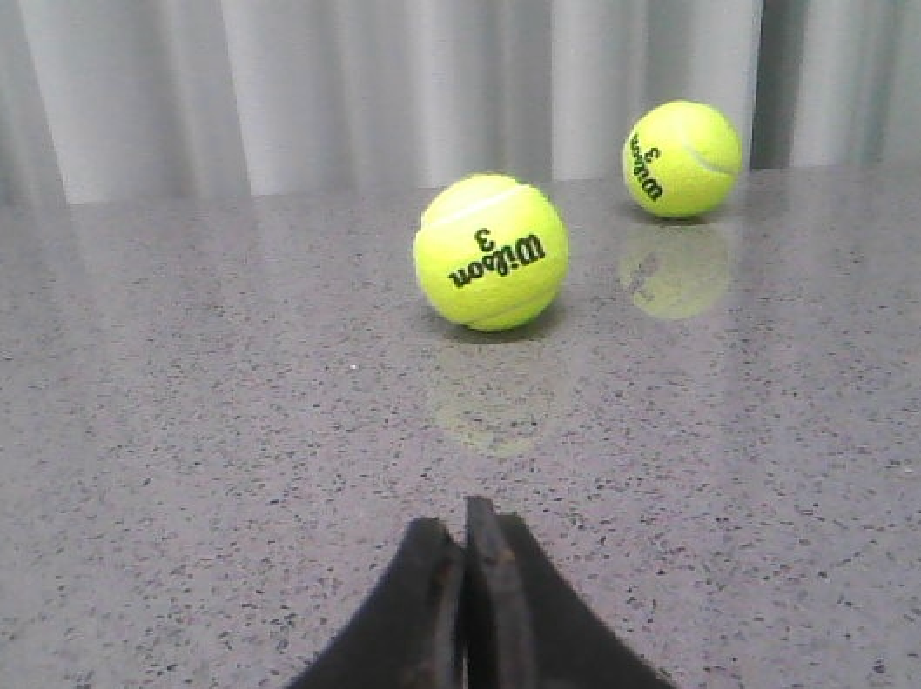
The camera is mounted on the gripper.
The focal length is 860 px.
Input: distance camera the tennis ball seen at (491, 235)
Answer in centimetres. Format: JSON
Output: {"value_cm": 33}
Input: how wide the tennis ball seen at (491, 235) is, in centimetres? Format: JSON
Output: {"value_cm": 6}
